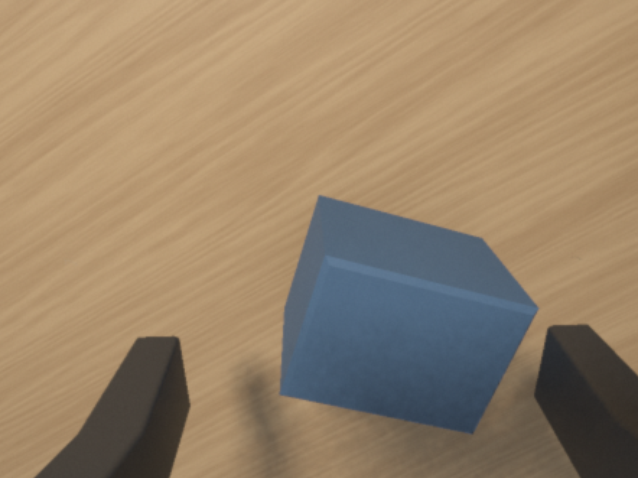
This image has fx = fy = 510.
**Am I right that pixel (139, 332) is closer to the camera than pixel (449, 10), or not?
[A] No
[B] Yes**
A

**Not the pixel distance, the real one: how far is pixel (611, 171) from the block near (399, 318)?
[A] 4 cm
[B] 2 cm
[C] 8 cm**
C

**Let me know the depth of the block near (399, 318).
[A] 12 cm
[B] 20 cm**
A

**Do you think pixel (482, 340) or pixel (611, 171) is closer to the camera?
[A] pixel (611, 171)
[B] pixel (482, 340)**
B

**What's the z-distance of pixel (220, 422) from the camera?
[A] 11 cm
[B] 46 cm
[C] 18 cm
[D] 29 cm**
C

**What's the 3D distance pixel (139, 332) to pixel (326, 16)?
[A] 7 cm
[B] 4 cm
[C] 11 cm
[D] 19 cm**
C

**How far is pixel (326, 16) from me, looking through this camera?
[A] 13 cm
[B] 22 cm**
A

